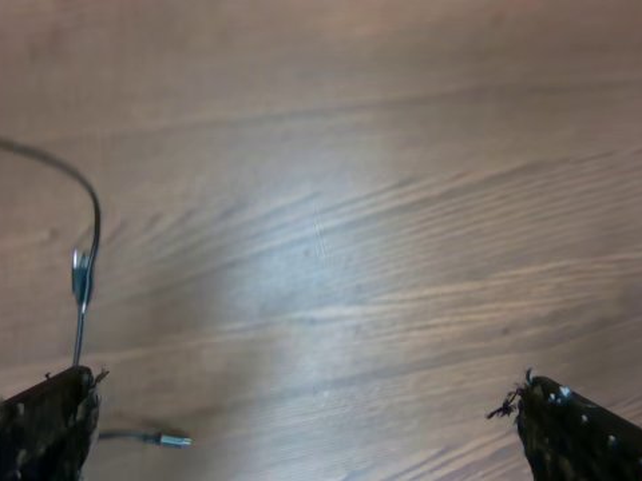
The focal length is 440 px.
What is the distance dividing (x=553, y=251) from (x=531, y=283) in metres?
0.048

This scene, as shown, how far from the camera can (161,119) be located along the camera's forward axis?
1.447 feet

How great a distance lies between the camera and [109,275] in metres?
0.411

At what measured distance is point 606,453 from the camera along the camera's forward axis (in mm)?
69

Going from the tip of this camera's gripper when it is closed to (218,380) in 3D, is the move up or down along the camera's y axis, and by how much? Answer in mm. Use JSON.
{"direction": "down", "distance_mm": 101}

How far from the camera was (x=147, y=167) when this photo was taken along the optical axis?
432 millimetres

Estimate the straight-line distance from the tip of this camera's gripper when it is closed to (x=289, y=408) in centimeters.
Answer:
35.6

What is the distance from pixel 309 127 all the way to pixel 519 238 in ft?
0.880

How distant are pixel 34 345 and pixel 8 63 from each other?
0.277 m

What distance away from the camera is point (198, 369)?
41.4 centimetres

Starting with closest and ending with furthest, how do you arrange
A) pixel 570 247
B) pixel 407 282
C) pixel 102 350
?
pixel 102 350 → pixel 407 282 → pixel 570 247

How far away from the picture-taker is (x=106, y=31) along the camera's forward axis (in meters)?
0.443

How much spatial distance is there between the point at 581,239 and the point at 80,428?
55.4 centimetres

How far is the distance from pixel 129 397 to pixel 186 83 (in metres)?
0.317

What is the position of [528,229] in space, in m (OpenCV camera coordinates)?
(0.238, -0.013, 0.501)

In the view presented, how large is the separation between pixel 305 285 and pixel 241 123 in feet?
0.598

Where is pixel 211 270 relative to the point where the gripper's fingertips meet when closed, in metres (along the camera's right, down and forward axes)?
(-0.106, -0.004, 0.334)

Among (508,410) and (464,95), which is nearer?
(508,410)

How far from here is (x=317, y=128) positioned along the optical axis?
470 mm

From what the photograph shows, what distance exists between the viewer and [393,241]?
18.45 inches

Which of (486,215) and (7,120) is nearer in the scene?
(7,120)

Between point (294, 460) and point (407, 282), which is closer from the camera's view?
point (294, 460)

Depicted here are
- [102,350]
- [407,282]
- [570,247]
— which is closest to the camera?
[102,350]

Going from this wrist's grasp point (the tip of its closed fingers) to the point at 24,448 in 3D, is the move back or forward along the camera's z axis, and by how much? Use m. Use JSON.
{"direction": "back", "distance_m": 0.023}

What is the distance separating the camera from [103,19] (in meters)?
0.445

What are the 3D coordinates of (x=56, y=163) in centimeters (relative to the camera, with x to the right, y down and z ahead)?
(-25.7, -7.5, 41.6)

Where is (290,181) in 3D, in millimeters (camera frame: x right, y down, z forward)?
(-32, -62, 457)
